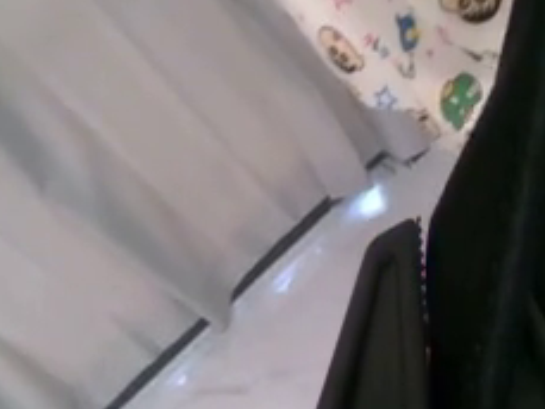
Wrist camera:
**Can you tell me which is farther away, pixel (86, 98) or pixel (189, 246)? Tell me briefly.**
Pixel (189, 246) is the more distant one.

**Can you tell me which is farther away, pixel (339, 269) or pixel (72, 65)? Tell me briefly.**
Pixel (339, 269) is the more distant one.

**Determine the distance from pixel (72, 65) to pixel (339, 269). Tell me briefly.**
The distance is about 0.64 m.

**what depth is pixel (327, 291) at
Tell me briefly.**
It's roughly 1.59 m from the lens.

**From the camera's point of view, is pixel (32, 310) more than 0.7 m away? Answer yes or no.**
Yes.

